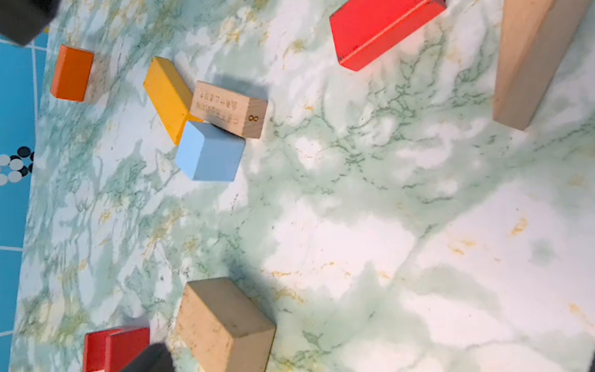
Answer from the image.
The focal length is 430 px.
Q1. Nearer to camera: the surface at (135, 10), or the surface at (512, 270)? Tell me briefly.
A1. The surface at (512, 270), by the look of it.

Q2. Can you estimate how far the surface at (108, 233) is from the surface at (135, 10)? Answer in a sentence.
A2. I'd say 20.9 cm.

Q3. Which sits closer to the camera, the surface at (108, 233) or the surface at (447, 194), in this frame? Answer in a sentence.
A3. The surface at (447, 194) is closer to the camera.

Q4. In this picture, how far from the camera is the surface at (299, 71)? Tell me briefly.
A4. Roughly 26.1 cm.

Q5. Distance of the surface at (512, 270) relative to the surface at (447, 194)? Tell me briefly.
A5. Best guess: 3.9 cm.

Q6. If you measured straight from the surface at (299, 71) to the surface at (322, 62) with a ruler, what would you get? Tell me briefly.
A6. Best guess: 2.0 cm.

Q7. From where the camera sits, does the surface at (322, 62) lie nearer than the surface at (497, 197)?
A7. no

